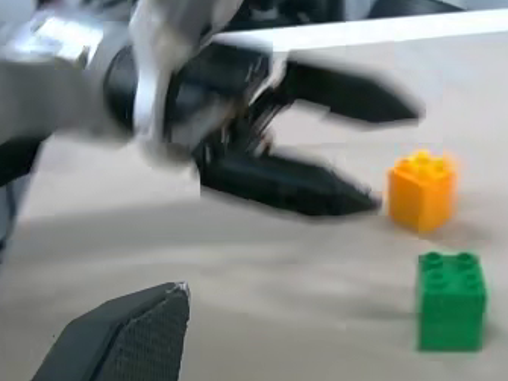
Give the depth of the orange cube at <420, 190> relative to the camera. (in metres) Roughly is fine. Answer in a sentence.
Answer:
The depth of the orange cube at <420, 190> is 0.36 m.
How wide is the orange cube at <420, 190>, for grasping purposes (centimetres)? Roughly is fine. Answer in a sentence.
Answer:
A gripper closing on the orange cube at <420, 190> needs an opening of about 4 cm.
